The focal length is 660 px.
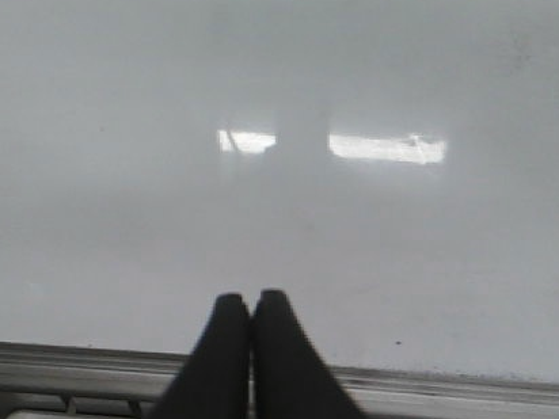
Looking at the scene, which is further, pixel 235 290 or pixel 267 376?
pixel 235 290

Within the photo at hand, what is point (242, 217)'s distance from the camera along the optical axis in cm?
26.5

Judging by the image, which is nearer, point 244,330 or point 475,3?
point 244,330

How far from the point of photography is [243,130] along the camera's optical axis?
0.847 feet

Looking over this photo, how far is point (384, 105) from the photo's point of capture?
10.02 inches

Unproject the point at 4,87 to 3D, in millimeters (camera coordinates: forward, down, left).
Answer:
(259, -48, 109)

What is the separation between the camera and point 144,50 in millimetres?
254

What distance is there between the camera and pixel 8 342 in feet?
0.912

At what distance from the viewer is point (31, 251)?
271 millimetres

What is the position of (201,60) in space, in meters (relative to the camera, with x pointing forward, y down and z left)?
(0.254, -0.058, 0.030)

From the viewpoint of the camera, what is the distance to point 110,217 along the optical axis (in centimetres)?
26.7

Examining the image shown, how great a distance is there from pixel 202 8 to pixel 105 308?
127mm

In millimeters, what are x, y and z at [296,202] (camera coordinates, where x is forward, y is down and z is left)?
(263, -3, -7)

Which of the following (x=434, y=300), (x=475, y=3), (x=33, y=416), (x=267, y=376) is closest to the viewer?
(x=267, y=376)

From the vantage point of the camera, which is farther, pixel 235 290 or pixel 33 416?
pixel 33 416

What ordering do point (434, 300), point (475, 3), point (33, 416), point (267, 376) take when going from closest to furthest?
1. point (267, 376)
2. point (475, 3)
3. point (434, 300)
4. point (33, 416)

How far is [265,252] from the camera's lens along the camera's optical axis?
0.267 m

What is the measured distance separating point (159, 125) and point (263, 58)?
0.049 metres

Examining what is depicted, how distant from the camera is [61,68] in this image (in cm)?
25.6

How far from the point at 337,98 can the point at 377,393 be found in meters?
0.118

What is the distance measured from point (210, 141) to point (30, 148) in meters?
0.073

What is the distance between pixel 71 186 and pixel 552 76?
0.626ft

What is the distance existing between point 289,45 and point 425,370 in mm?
139
